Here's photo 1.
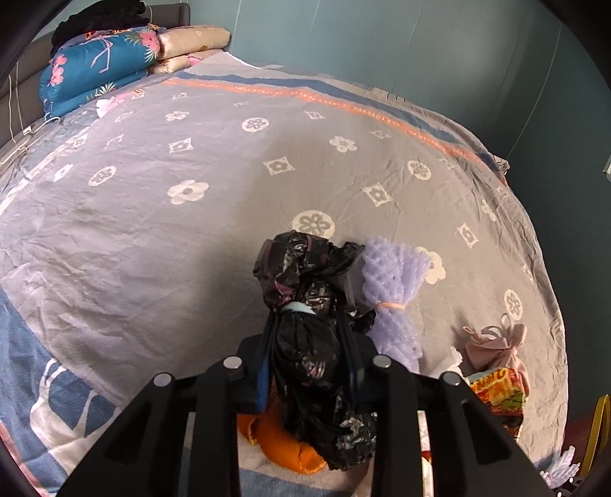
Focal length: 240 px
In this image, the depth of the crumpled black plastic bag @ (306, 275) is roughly 11.1 cm.
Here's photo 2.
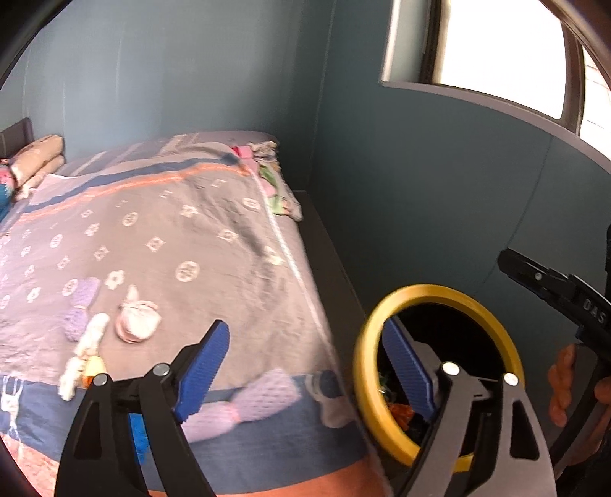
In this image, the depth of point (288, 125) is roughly 144.0 cm.
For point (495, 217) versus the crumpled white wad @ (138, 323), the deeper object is point (495, 217).
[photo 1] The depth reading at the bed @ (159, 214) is 20.7 cm.
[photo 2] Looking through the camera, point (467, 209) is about 42.4 cm away.
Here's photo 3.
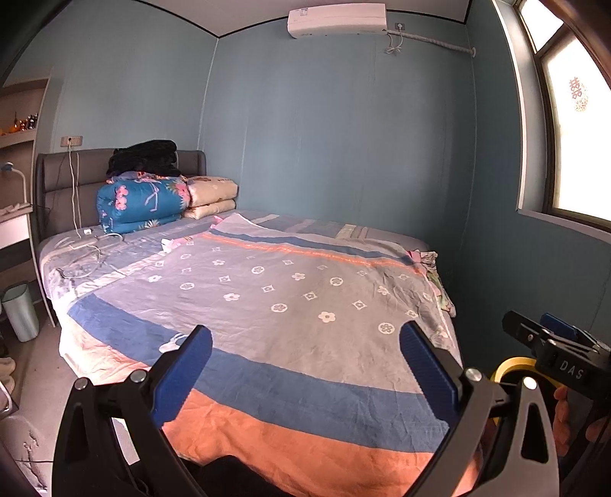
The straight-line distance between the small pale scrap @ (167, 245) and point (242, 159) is 149.4 cm.
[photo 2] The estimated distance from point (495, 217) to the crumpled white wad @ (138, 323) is 63.8 cm.
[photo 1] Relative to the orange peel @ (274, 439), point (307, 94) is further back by 37.8 cm.
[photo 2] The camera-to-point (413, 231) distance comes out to 63.1 cm.
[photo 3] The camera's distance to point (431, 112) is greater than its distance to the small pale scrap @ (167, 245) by 44.9 cm.
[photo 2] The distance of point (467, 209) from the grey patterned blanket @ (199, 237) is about 58.6 cm.
